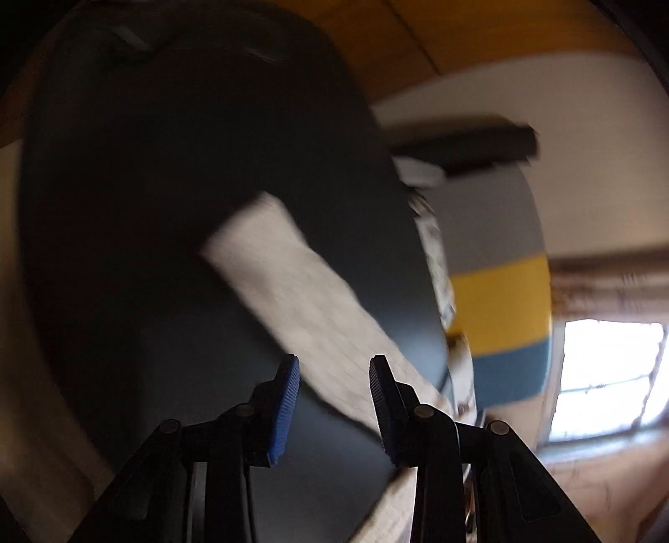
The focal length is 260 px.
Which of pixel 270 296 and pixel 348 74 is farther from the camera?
pixel 348 74

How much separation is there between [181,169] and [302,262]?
5.21 inches

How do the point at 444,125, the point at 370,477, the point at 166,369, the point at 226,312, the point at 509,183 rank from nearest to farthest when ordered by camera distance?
1. the point at 166,369
2. the point at 226,312
3. the point at 370,477
4. the point at 509,183
5. the point at 444,125

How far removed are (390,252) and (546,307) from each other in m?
0.969

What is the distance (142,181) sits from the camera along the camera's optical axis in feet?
0.425

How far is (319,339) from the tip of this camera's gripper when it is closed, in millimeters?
100

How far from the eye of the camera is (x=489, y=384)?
102.3 cm

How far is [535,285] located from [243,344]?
110.8 cm

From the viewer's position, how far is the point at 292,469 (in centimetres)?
18.6

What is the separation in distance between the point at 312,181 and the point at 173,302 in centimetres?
19.5

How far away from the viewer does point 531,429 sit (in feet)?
4.004

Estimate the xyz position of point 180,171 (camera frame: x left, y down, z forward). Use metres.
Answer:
(0.115, -0.092, 0.152)

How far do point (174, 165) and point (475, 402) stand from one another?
4.296 ft

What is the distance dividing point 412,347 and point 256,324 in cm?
29.0

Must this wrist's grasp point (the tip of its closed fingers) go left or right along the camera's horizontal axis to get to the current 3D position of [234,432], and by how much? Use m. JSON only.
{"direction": "left", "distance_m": 0.030}

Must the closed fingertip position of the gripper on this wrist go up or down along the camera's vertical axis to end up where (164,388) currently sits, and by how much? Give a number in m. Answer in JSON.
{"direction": "down", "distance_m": 0.025}

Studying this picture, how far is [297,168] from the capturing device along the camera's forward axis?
0.821 ft

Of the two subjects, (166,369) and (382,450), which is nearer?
(166,369)

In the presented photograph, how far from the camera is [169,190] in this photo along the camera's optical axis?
0.147m

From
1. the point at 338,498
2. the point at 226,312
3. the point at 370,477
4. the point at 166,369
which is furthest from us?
the point at 370,477

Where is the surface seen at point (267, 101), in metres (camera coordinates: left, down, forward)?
(0.074, -0.218, 0.224)

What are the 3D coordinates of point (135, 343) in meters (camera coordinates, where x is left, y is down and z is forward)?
(0.120, 0.030, 0.121)

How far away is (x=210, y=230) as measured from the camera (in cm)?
17.2

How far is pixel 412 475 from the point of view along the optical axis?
0.331 metres

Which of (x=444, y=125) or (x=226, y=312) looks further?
(x=444, y=125)

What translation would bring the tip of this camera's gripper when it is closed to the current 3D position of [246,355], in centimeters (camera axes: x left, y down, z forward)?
(6.5, 1.2, 5.2)

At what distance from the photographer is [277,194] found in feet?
0.738
